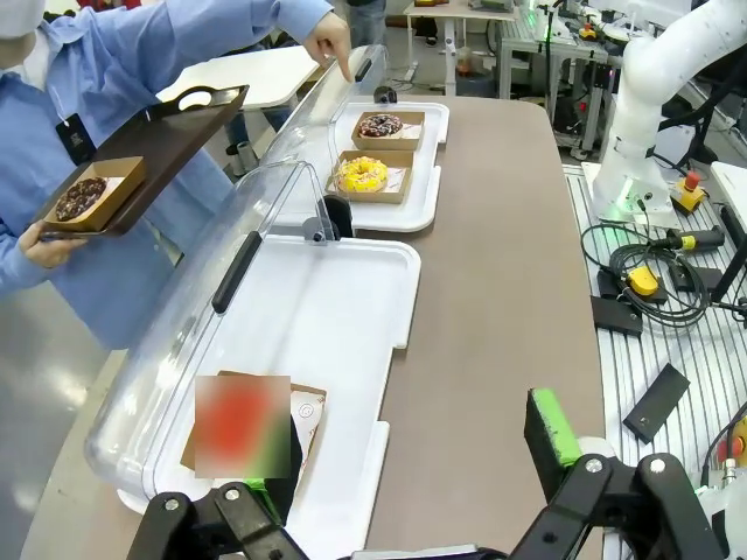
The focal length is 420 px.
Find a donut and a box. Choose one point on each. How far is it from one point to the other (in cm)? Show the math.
Donut: pixel (379, 125), depth ~ 84.7 cm
Box: pixel (411, 117), depth ~ 89.3 cm
Gap across the image ~ 8.2 cm
Depth gap = 89.3 - 84.7 = 4.6 cm
Total distance = sqrt(gap across the image**2 + depth gap**2) = sqrt(8.2**2 + 4.6**2) = 9.4 cm
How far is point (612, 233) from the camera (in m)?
0.833
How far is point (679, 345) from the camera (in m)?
0.632
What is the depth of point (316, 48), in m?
0.552
